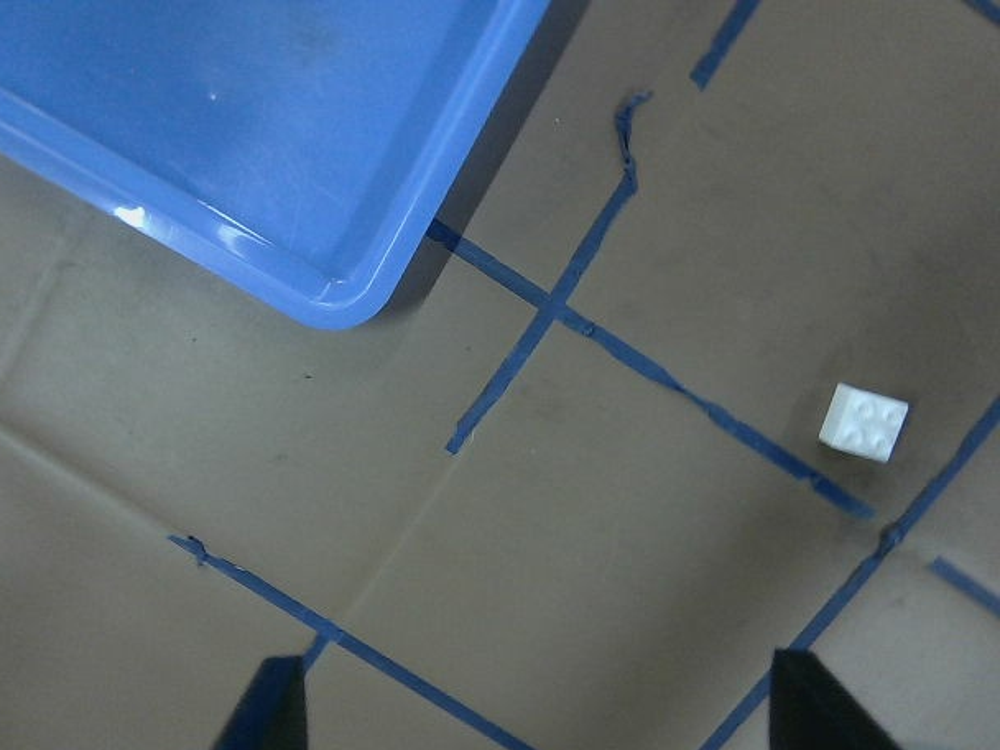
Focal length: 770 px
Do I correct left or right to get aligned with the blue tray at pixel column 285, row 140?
left
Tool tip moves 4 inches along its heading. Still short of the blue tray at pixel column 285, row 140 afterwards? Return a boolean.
true
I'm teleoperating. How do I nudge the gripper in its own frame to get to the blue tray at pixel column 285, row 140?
left by 4.5 inches; up by 6.5 inches; forward by 10.6 inches
